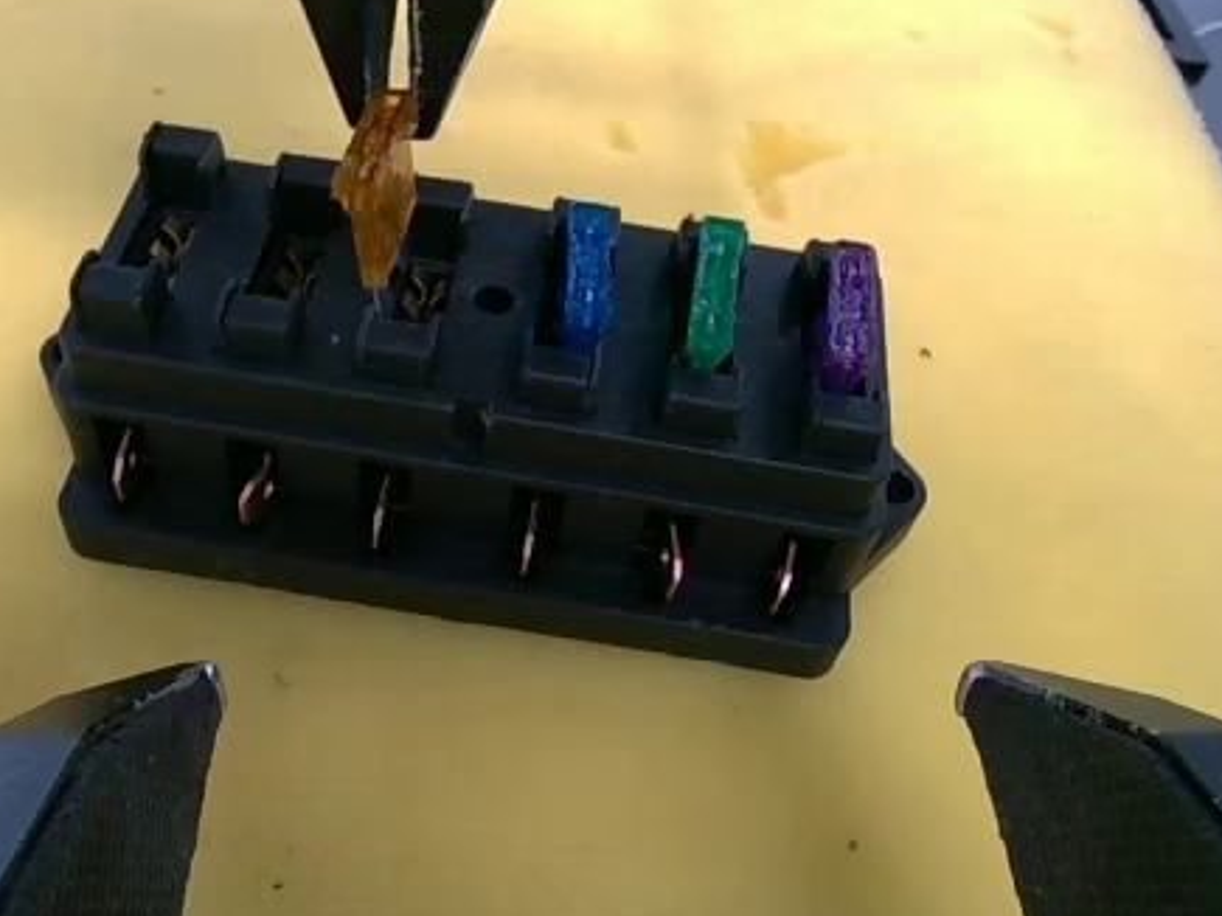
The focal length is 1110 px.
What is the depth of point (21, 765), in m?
0.075
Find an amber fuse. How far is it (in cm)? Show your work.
Position in the image: (380, 195)
Opposite edges: (375, 94), (375, 290)
Size in pixels = 290 - 94 = 196 px
Real size ≈ 2.1 cm
Distance from the camera = focal length × real size / size in pixels = 1110 × 2.1 / 196 = 11.9 cm
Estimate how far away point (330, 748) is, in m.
0.127
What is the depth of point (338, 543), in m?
0.132
